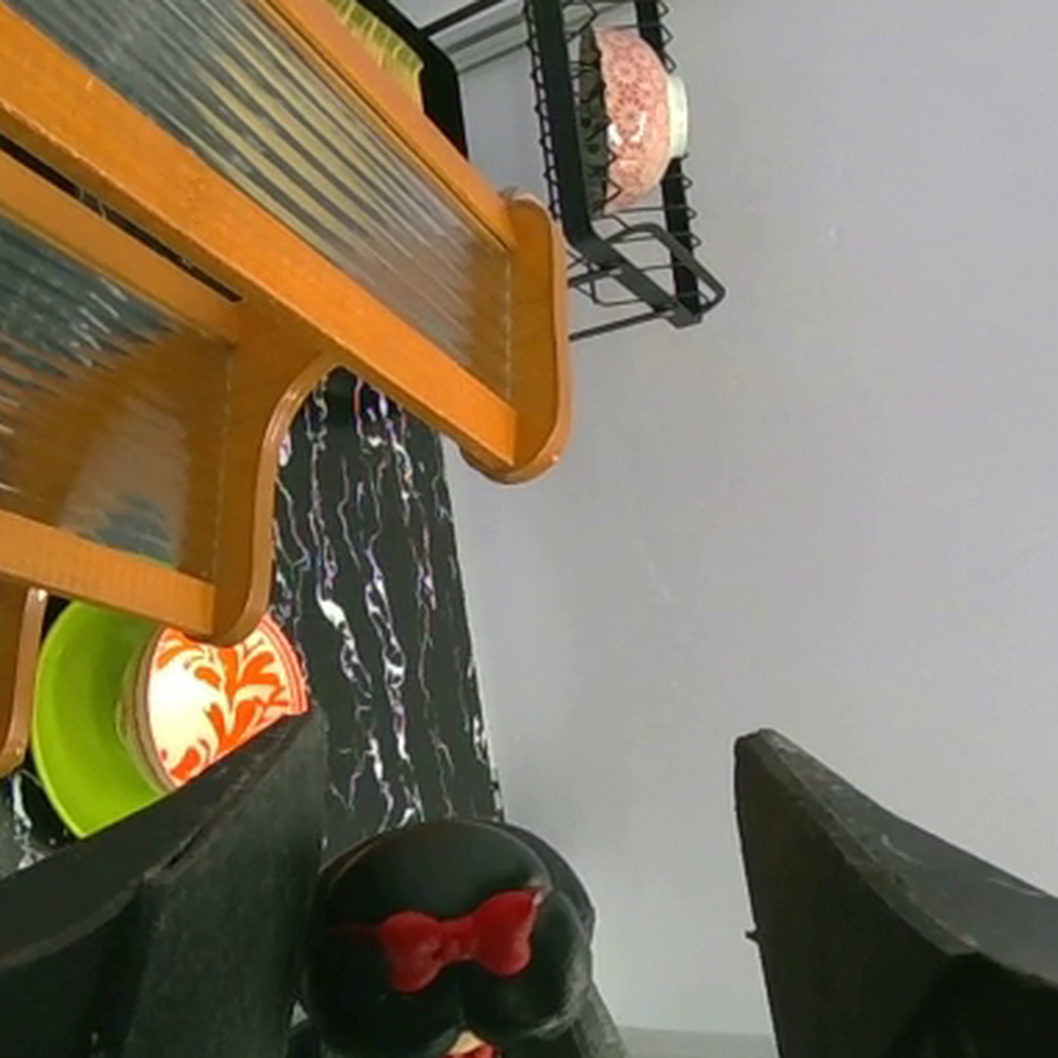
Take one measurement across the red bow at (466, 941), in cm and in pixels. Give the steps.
True span ≈ 1.7 cm
Edges: (389, 957), (530, 929)
Apparent span = √((530 - 389)² + (957 - 929)²) = 144 px
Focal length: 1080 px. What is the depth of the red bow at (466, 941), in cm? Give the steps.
Distance from the camera = focal length × true span / apparent span = 1080 × 1.7 / 144 = 12.8 cm
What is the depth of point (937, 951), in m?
0.074
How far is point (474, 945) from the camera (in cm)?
12.6
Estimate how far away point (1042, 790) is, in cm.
78.6
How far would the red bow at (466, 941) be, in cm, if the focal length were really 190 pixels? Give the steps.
Distance from the camera = focal length × true span / apparent span = 190 × 1.7 / 144 = 2.2 cm
